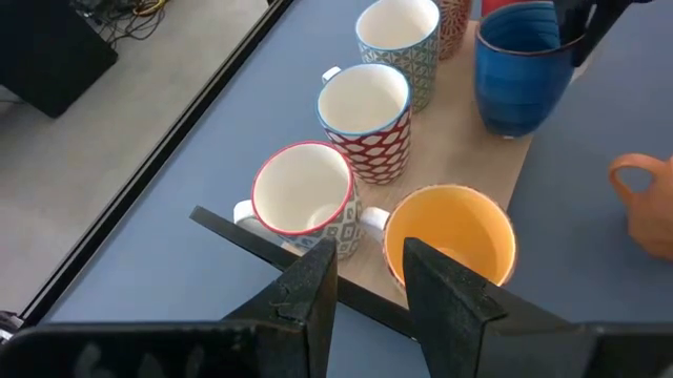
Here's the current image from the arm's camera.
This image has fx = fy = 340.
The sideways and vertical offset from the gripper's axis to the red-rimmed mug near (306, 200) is 4 cm to the left and 6 cm down.
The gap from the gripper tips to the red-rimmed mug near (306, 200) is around 23 cm.
